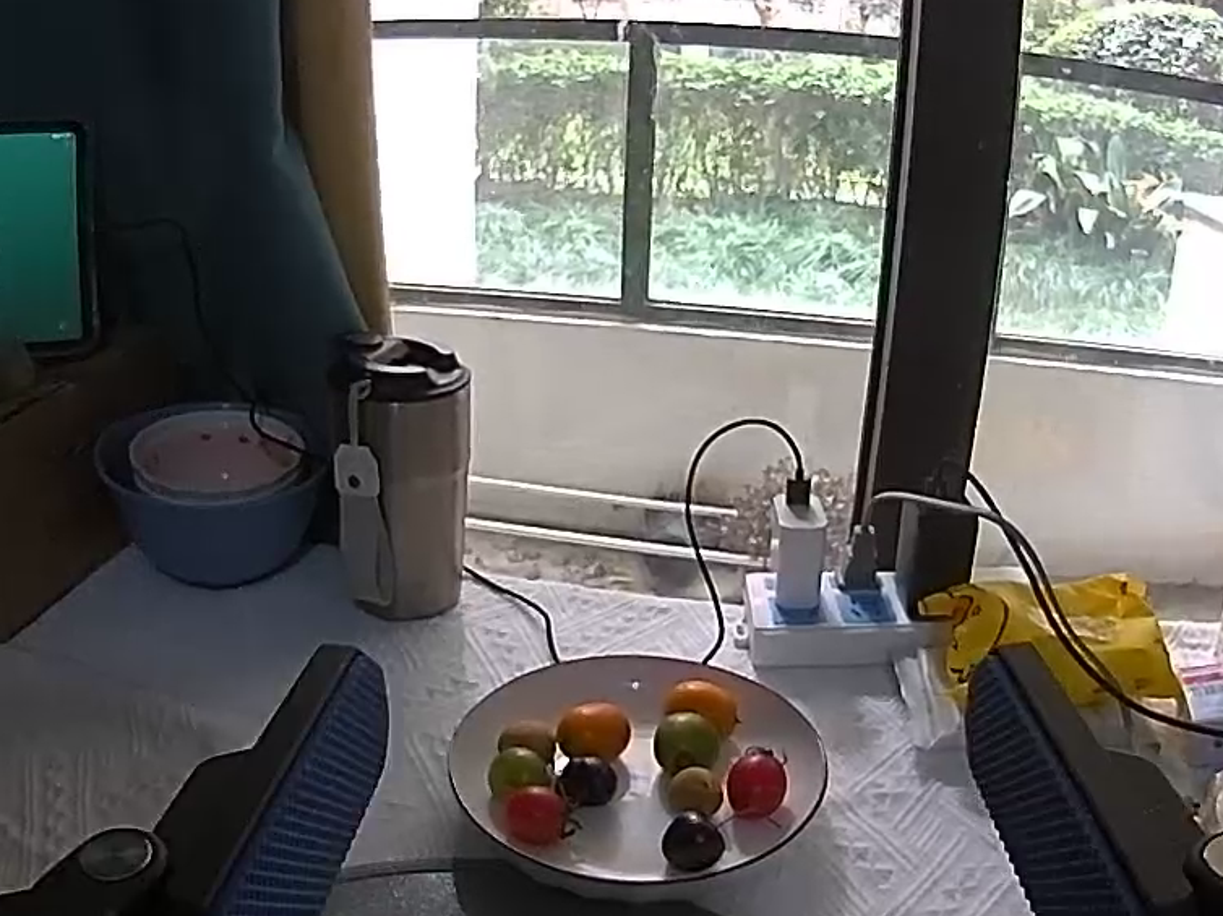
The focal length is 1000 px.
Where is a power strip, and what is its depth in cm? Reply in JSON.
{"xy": [855, 628], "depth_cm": 57.5}
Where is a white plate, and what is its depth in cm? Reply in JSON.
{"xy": [774, 722], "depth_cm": 49.1}
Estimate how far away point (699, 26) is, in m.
1.944
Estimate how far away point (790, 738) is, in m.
0.479
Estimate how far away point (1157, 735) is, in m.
0.485
